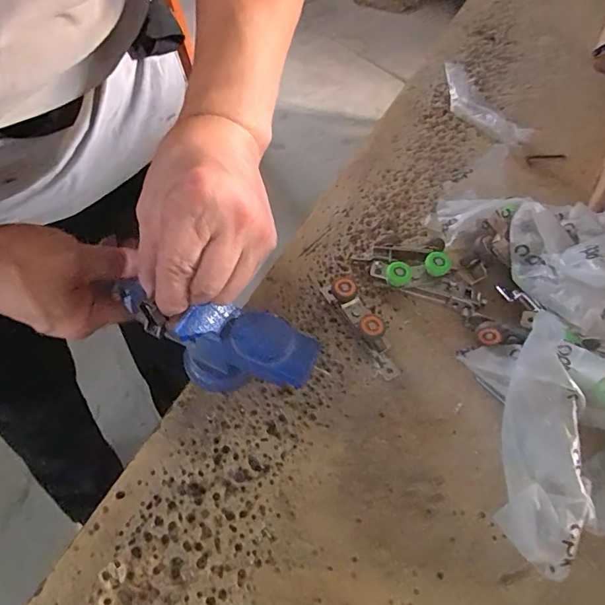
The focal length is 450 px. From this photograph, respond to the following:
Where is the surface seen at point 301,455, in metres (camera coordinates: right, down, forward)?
(-0.001, 0.114, 0.337)

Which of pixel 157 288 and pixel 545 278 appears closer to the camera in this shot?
pixel 157 288

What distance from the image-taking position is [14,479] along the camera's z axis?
1.07 metres

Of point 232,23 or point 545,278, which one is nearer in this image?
point 232,23

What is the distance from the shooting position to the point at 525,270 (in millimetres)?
391

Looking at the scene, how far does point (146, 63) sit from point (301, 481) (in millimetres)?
379

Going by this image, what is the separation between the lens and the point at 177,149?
0.26 meters

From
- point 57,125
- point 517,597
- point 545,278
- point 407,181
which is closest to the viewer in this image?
point 517,597

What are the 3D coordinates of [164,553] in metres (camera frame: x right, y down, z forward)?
(-0.091, 0.166, 0.299)

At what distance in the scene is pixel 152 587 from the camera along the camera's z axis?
0.961ft

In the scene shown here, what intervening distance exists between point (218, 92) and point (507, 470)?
331 mm

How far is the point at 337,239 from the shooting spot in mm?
449

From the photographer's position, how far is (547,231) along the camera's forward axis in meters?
0.40

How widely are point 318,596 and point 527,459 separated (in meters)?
0.17

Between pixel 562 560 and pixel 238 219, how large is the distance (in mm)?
292

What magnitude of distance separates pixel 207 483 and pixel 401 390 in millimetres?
167

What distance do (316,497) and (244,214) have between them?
0.673 ft

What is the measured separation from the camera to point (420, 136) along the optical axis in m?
0.56

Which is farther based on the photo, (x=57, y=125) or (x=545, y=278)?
(x=545, y=278)

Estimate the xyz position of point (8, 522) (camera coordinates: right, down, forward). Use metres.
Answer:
(-0.658, 0.494, 1.015)

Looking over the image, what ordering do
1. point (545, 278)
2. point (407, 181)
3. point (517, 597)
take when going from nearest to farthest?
1. point (517, 597)
2. point (545, 278)
3. point (407, 181)

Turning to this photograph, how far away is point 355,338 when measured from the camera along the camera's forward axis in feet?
1.28

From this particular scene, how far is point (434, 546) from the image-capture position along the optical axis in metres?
0.31
